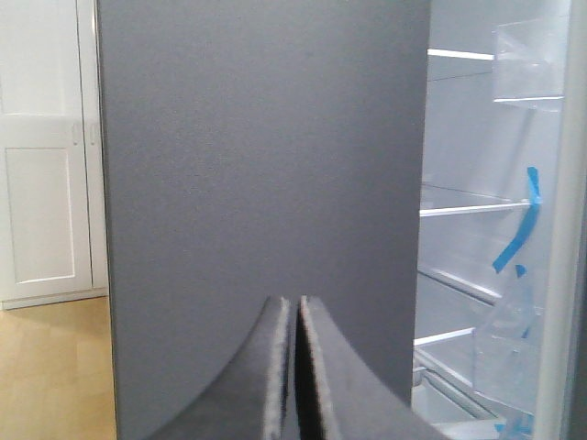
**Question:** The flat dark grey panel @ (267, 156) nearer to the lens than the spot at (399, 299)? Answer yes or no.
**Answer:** Yes

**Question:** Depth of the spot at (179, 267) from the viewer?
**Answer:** 54.0 centimeters

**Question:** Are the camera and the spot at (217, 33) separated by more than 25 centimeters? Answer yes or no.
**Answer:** Yes

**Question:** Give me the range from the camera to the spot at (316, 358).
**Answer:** 7.7 centimeters

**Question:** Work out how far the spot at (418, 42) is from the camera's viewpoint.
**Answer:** 63.6 centimeters

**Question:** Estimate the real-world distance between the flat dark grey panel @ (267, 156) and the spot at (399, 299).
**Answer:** 30.8 centimeters

